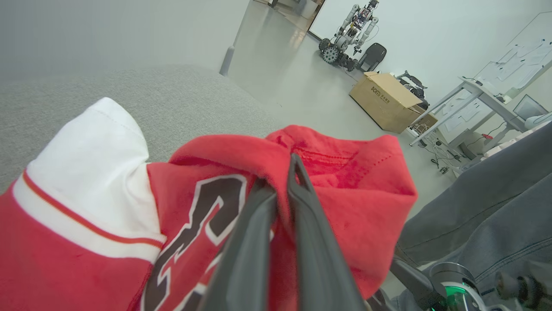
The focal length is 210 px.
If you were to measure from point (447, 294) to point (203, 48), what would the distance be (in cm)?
98.2

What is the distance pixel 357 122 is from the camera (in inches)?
72.13

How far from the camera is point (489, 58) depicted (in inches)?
110.25

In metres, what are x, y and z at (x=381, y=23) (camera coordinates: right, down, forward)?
(1.667, -1.962, 3.257)

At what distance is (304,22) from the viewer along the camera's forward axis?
401.0cm

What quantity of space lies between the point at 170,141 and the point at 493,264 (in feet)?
1.988

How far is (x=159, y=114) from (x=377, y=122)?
210.9 cm

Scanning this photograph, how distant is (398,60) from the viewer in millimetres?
3364

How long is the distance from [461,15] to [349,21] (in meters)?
1.523

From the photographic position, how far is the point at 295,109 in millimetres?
1461

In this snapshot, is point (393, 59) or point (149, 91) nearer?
point (149, 91)

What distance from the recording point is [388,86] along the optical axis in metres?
2.036

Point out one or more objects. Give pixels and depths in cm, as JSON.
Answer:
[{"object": "white desk", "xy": [472, 87], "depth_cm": 186.5}, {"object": "plain pale wall", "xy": [427, 26], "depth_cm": 300.7}, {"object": "small wheeled machine", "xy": [345, 39], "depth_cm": 298.5}, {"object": "cardboard box", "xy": [386, 101], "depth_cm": 196.8}]

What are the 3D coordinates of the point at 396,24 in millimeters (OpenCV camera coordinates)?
(1850, -1906, 3176)

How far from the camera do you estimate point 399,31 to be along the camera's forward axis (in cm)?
318.7

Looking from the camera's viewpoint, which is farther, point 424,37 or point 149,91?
point 424,37

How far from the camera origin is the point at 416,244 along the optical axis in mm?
739

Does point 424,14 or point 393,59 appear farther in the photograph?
point 393,59
